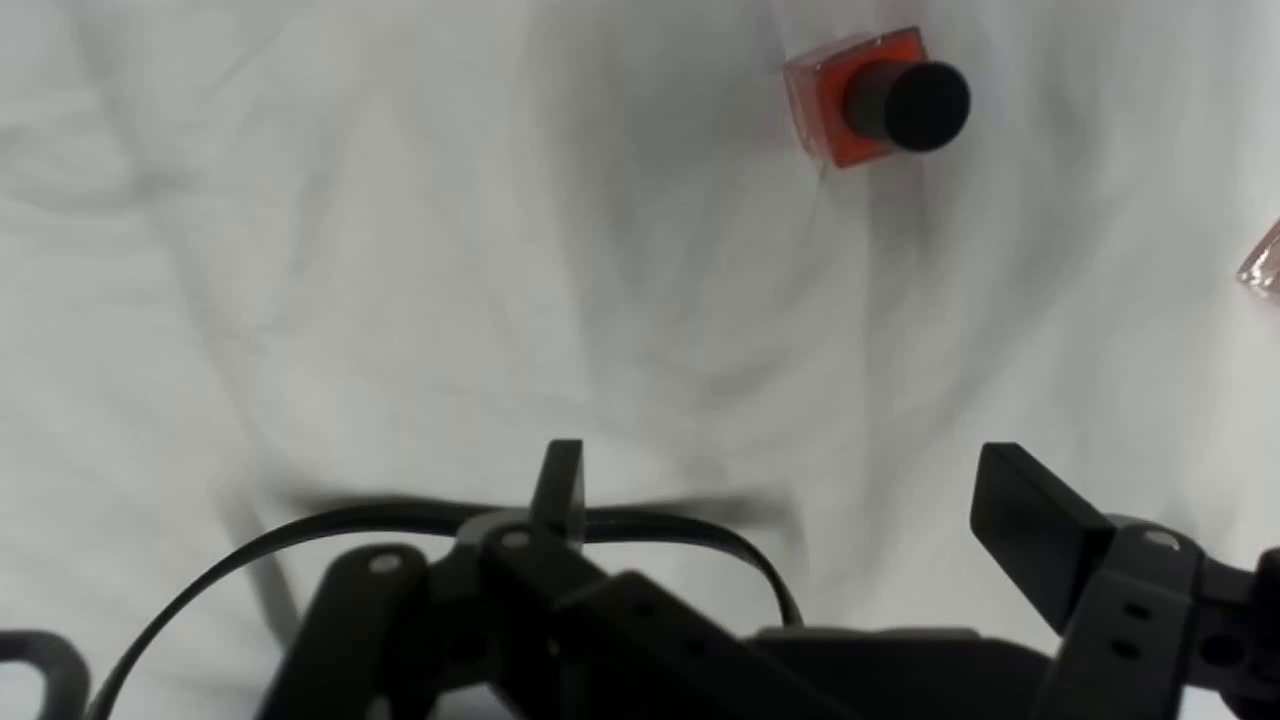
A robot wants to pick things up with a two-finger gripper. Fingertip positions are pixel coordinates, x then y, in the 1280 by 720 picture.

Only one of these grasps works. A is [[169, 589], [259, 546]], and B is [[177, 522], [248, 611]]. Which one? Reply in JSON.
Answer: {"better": "B", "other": "too_narrow"}

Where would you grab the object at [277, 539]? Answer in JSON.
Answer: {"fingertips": [[212, 518], [262, 577]]}

